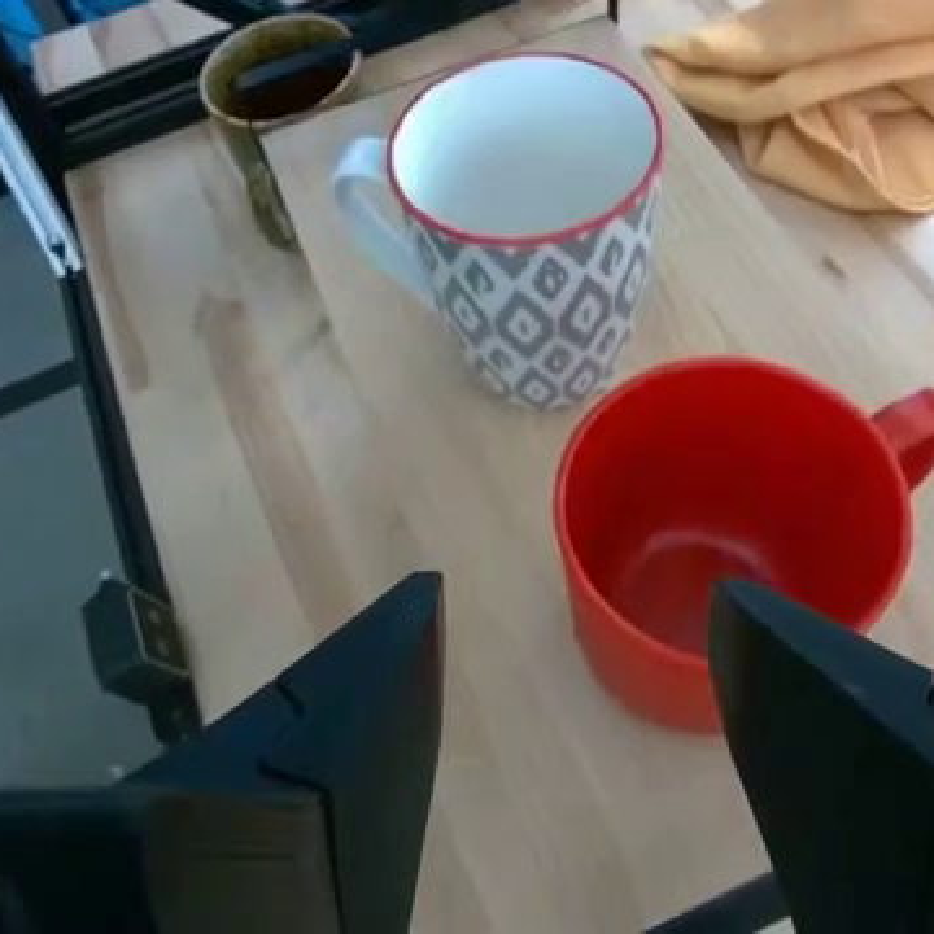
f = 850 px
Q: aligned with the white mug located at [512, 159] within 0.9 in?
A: no
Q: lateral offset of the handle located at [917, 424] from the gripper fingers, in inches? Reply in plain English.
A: Roughly 3.8 in right for the handle located at [917, 424].
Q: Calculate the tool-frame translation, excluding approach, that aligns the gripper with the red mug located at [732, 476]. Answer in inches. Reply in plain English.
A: Aligning the claw with the red mug located at [732, 476] in the end effector's frame takes 2.1 in right and 1.5 in down.
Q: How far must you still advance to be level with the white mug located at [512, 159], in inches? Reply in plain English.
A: 7.5 in ahead.
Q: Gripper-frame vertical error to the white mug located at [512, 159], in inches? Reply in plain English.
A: The up/down offset of the white mug located at [512, 159] from the tool axis, in the gripper's frame, is 2.0 in up.
